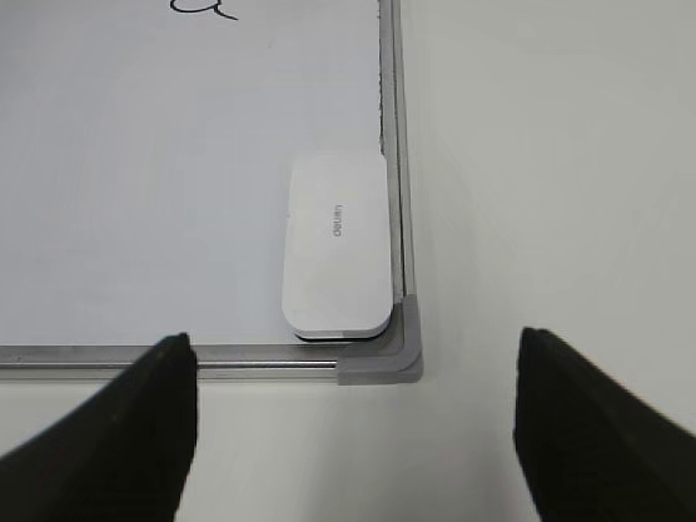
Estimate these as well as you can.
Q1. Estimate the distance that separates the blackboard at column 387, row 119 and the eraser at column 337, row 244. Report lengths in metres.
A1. ~0.138 metres

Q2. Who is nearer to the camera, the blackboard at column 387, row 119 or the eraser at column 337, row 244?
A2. the eraser

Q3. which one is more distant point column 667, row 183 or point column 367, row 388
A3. point column 667, row 183

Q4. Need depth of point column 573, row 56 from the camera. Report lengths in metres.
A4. ~0.479 metres

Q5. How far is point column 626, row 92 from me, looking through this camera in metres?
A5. ~0.454 metres

